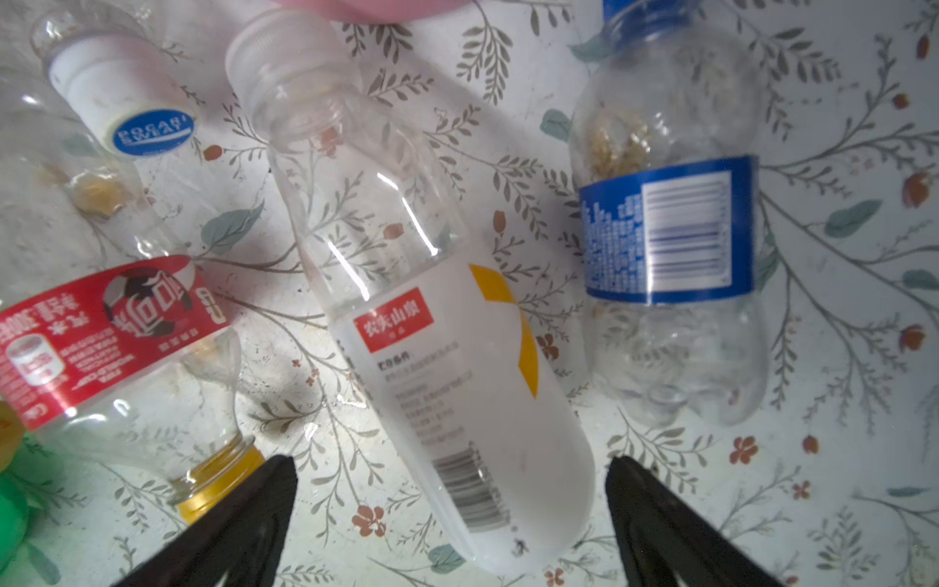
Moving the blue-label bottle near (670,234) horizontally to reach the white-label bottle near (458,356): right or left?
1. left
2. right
1

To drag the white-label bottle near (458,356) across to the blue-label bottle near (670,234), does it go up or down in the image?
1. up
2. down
1

